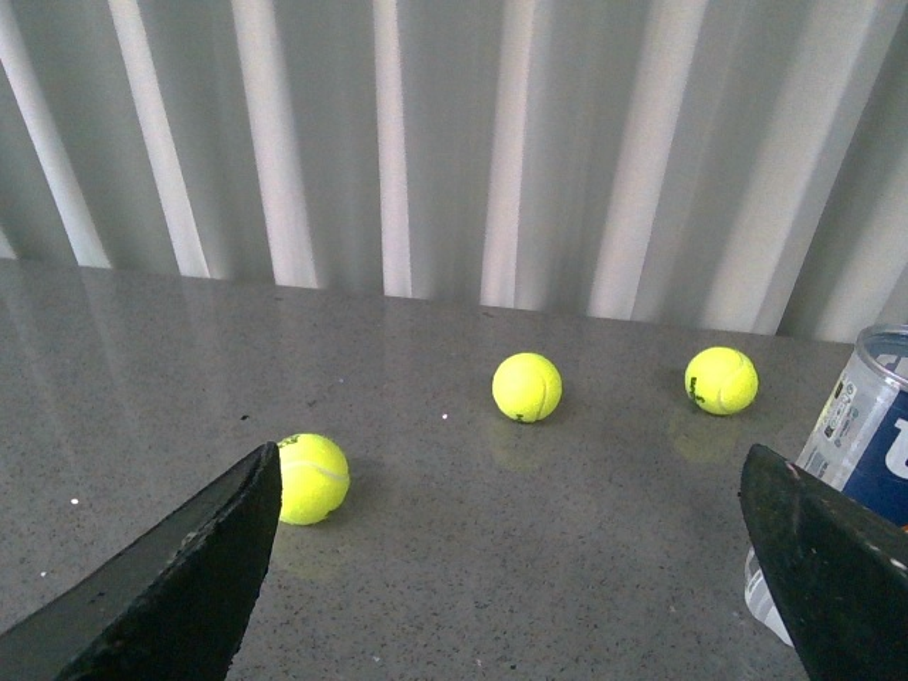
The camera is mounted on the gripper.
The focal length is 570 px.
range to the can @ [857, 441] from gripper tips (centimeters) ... 28.5
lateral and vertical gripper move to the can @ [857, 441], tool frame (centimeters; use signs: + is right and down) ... 20.6, 12.2
